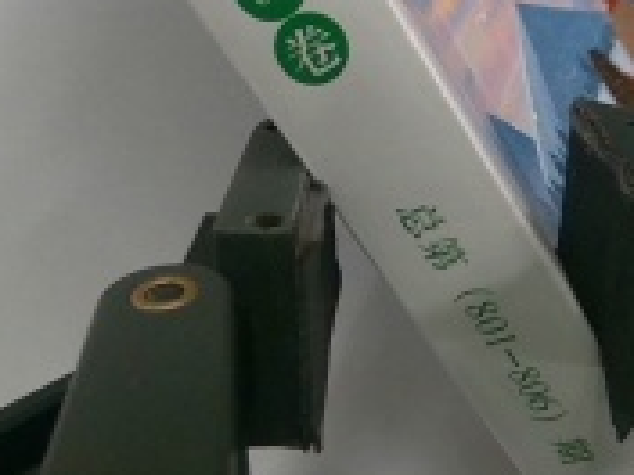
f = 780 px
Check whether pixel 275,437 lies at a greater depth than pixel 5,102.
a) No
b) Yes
a
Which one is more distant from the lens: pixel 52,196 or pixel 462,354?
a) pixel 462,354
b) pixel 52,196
b
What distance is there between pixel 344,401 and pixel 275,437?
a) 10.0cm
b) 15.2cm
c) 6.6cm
c
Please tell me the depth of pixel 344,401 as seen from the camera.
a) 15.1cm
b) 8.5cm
a
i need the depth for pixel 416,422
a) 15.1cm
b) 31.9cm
a
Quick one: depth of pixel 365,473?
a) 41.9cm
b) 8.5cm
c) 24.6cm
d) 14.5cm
d
